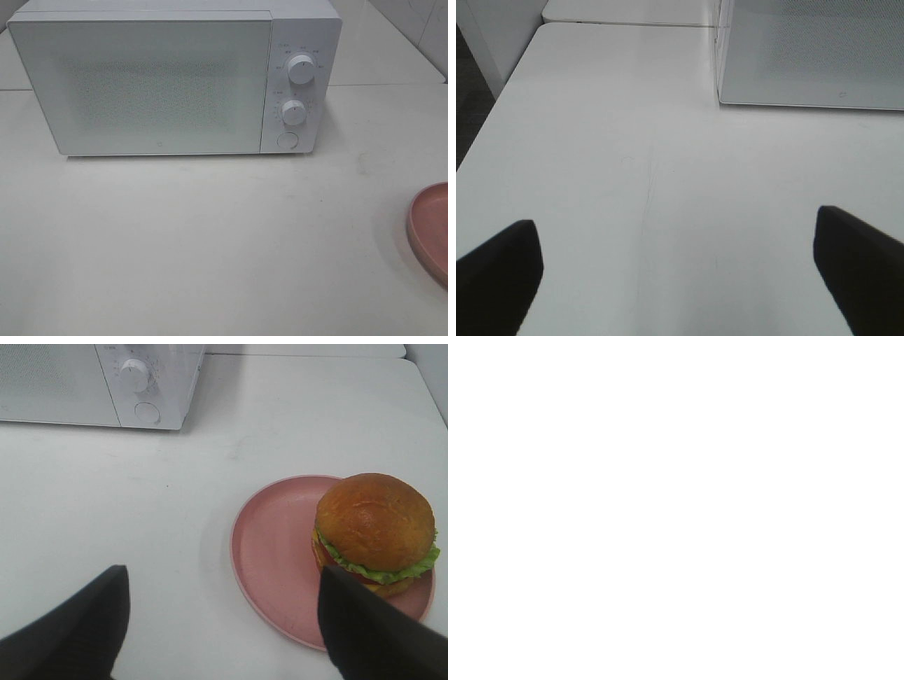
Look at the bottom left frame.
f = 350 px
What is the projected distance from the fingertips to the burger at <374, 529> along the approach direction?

The burger at <374, 529>: 7.0 in.

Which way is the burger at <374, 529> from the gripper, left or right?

The burger at <374, 529>? right.

